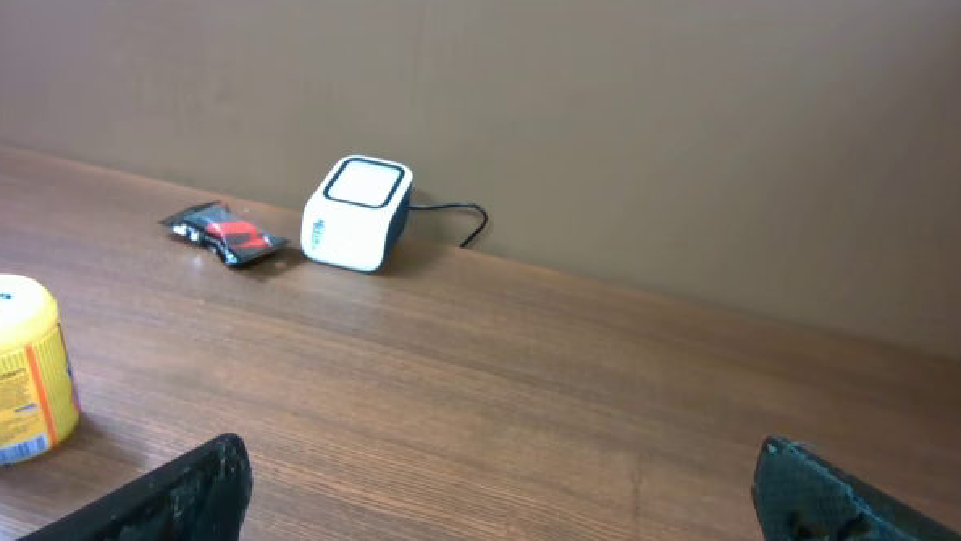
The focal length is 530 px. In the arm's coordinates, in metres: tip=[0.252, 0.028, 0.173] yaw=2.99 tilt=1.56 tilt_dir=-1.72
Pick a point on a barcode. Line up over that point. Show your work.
Barcode: at (25, 449)
Going straight down, the gripper lands: below the picture
Offset right in the picture ~ -0.229 m
Offset up in the picture ~ 0.137 m
Picture right, in the arm's axes = (cos(yaw), sin(yaw)) = (cos(2.99), sin(2.99)) = (-0.989, 0.151)
Picture up, in the arm's axes = (-sin(yaw), cos(yaw)) = (-0.151, -0.989)
Move = offset right * picture right + offset up * picture up = -0.229 * (-0.989, 0.151) + 0.137 * (-0.151, -0.989) = (0.206, -0.170) m
Target = tip + move = (0.252, 0.028) + (0.206, -0.170) = (0.458, -0.142) m
Length of the move = sqrt(0.206**2 + (-0.170)**2) = 0.267 m
Lined up to begin with (within 0.02 m)? 0.267 >= 0.02, so no
